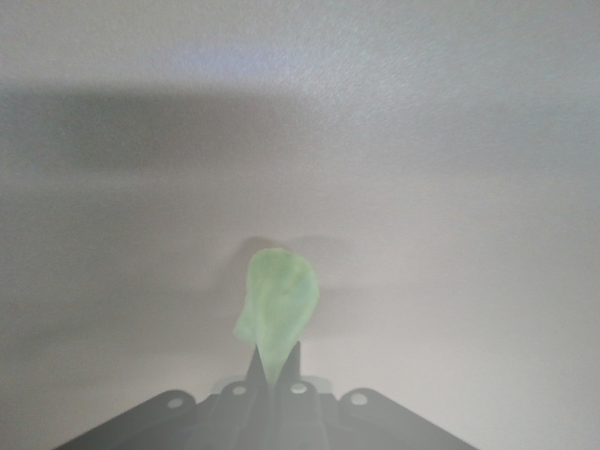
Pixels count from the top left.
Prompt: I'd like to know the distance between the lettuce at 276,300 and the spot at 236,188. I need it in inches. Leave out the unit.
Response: 2.0

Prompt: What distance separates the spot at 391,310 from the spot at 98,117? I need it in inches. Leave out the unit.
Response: 6.1

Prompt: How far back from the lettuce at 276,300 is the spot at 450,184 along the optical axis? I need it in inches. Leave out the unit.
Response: 1.0

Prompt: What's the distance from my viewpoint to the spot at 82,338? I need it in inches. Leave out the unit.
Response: 6.5

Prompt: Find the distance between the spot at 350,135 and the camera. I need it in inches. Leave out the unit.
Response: 6.0

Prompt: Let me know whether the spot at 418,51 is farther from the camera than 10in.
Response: No.

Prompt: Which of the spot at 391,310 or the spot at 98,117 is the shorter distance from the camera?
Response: spot at 98,117

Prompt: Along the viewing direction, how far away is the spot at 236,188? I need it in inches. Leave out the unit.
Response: 6.0

